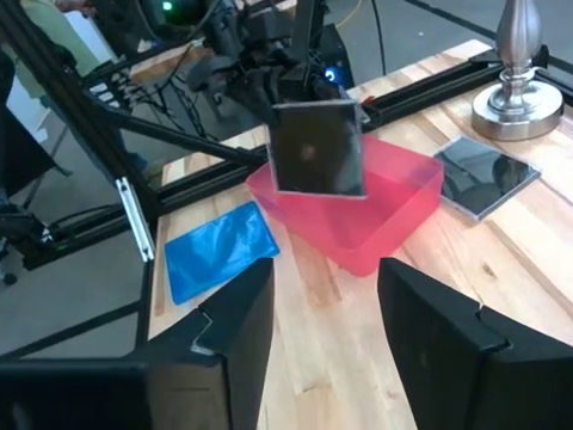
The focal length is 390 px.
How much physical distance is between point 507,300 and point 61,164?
367.0 centimetres

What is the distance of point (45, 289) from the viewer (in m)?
2.179

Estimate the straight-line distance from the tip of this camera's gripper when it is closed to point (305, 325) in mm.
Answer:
391

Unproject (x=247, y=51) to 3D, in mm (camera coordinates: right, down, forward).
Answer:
(-49, -205, 488)

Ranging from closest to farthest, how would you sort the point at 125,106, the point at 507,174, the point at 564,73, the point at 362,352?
the point at 362,352
the point at 507,174
the point at 125,106
the point at 564,73

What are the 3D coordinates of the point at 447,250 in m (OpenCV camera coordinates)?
(0.205, 0.045, 0.489)

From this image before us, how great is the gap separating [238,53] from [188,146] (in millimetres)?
241

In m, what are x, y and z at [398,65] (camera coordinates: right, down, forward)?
(0.764, -1.024, 2.619)

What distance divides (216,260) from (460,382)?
55.9cm

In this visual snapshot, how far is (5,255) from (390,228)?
2869mm

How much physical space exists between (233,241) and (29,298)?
209.0 cm

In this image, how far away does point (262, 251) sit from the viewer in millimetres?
588

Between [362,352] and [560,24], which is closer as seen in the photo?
[362,352]

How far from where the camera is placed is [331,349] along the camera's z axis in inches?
17.59

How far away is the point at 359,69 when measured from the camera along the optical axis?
2770 millimetres

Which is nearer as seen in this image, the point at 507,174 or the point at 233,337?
the point at 233,337

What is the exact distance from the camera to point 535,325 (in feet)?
1.277

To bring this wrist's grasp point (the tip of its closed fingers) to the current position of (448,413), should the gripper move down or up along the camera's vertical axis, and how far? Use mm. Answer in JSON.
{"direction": "down", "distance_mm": 19}

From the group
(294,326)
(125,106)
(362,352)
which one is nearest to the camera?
(362,352)

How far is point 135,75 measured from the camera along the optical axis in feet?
5.172

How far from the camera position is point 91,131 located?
2.067 feet

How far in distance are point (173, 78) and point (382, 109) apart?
3.809ft

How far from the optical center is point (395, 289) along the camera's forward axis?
91 millimetres

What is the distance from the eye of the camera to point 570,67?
1996 millimetres

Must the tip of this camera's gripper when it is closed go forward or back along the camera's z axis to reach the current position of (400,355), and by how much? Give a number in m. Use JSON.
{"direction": "back", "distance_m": 0.018}

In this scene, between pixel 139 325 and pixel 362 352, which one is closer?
pixel 362 352

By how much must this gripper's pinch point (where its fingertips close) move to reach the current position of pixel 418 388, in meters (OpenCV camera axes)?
(0.015, 0.019, -0.027)
